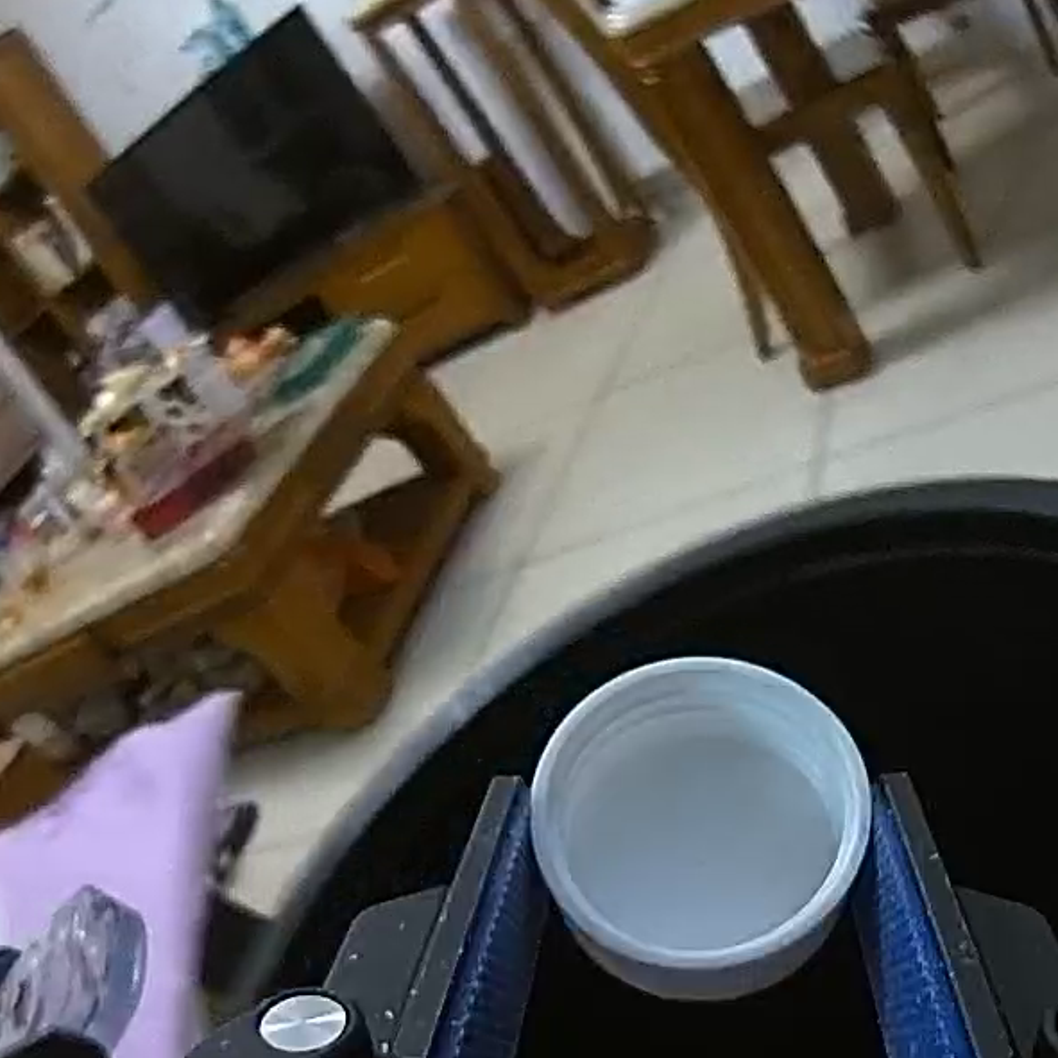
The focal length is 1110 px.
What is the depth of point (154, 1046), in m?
0.279
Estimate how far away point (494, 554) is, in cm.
218.8
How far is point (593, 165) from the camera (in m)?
3.203
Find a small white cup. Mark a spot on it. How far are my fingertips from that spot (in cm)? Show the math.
Where the fingertips would meet: pixel (696, 859), depth ≈ 12.9 cm
Small white cup: pixel (693, 797), depth ≈ 12.1 cm
Forward = object depth - fingertip depth = 12.1 - 12.9 = -0.8 cm
Right of the fingertips ≈ 0.0 cm
Down from the fingertips ≈ -1.0 cm
Straight-line distance = sqrt(forward^2 + right^2 + down^2) = sqrt((-0.8)^2 + 0.0^2 + (-1.0)^2) = 1.3 cm
